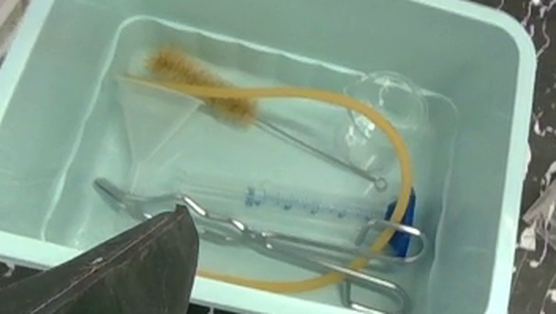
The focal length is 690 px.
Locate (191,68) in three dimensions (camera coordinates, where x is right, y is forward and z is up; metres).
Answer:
(-0.061, 0.526, 0.066)

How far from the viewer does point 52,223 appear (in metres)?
0.471

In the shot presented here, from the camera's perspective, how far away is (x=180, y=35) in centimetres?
51.9

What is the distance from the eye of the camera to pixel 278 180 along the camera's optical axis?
0.517 meters

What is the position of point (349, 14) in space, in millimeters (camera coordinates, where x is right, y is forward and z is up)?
(48, 448, 94)

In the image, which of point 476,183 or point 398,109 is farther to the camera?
point 398,109

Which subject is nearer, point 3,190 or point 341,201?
point 3,190

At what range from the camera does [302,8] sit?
1.497ft

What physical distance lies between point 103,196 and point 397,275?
21.4 cm

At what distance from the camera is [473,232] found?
0.408 metres

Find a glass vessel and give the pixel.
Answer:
(389, 97)

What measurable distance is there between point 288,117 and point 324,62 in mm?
54

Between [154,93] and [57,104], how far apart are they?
9.7 cm

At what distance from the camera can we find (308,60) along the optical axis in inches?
20.11

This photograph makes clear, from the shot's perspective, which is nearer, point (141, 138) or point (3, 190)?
point (3, 190)

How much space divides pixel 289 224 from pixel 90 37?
18.4 cm

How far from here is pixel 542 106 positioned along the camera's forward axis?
1.832 ft

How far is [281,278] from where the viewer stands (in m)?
0.496
